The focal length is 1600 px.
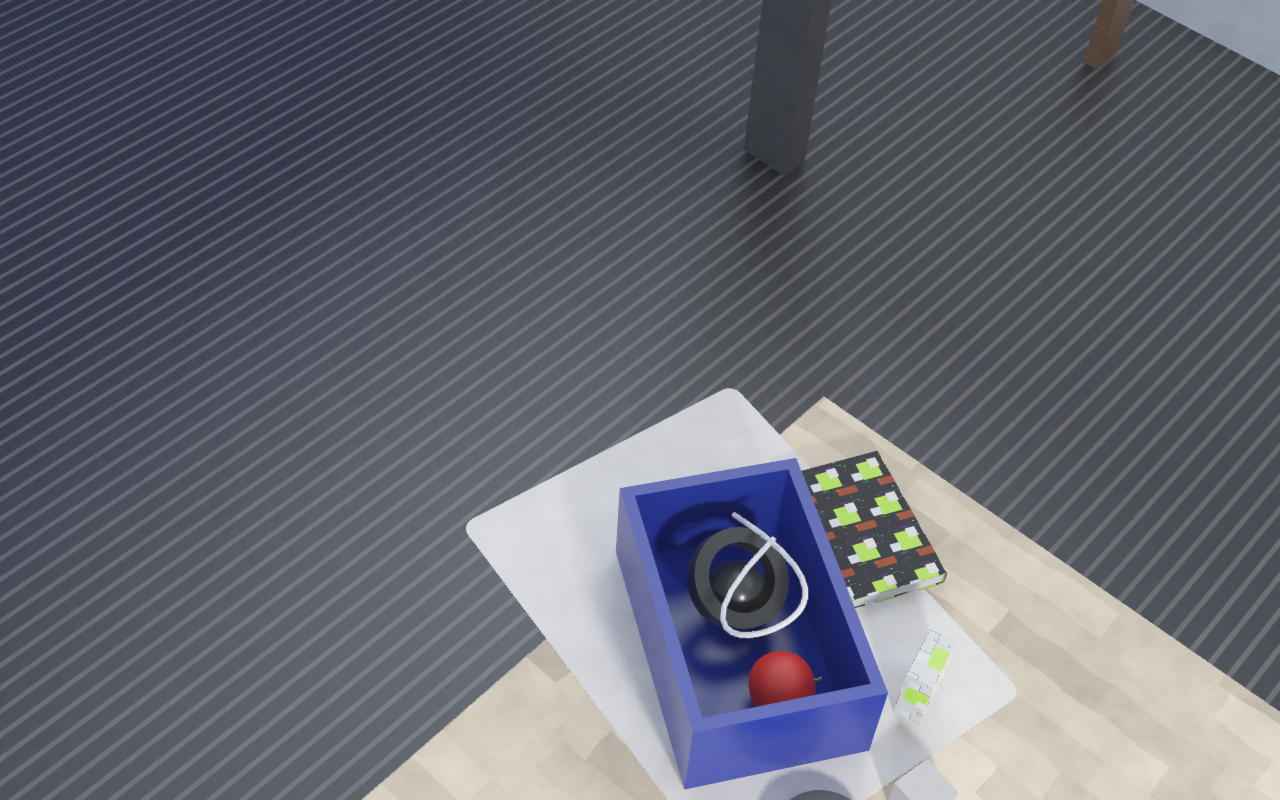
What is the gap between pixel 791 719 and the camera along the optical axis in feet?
5.14

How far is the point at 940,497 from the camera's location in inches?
74.27

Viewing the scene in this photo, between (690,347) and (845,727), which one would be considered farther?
(690,347)

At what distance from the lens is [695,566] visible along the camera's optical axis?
66.35 inches

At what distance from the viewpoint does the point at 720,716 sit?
5.085 feet

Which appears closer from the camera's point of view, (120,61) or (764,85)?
(764,85)

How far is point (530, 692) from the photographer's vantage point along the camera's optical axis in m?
1.69

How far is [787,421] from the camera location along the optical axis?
296.0 cm

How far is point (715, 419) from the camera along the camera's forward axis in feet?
6.38

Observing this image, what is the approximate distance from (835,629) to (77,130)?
235.2 centimetres

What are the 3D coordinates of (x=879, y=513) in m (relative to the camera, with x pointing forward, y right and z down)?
(1.840, 0.276, 0.131)

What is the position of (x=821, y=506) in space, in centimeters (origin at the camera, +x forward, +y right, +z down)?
(184.3, 20.9, 12.3)

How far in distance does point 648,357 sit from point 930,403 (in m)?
0.54

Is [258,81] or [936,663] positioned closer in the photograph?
[936,663]

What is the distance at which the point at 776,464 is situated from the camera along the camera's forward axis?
1753 mm

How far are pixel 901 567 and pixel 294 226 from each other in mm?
1825

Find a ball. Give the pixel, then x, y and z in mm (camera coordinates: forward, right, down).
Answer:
(744, 591), at (1712, 112, 205)

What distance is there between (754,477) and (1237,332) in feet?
5.84
